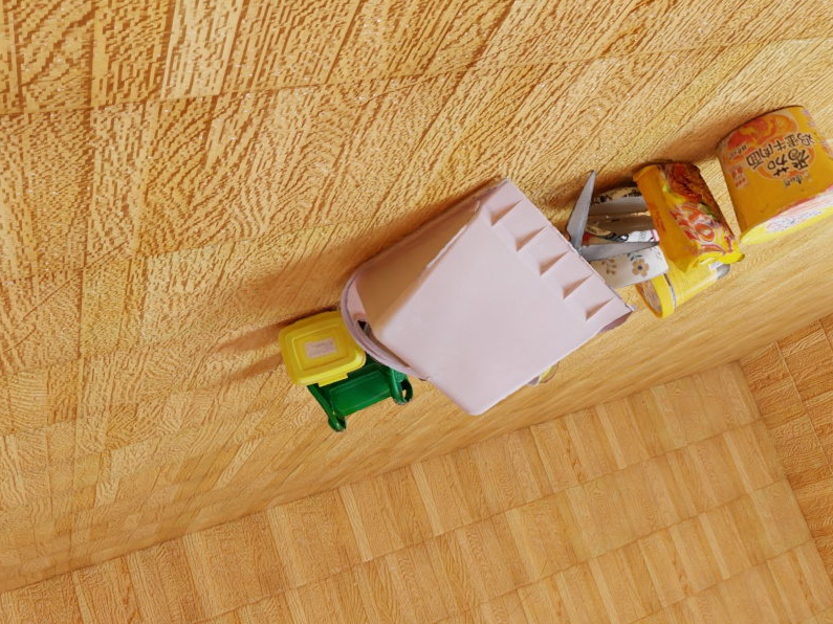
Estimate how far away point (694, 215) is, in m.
1.028
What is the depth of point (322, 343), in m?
1.104
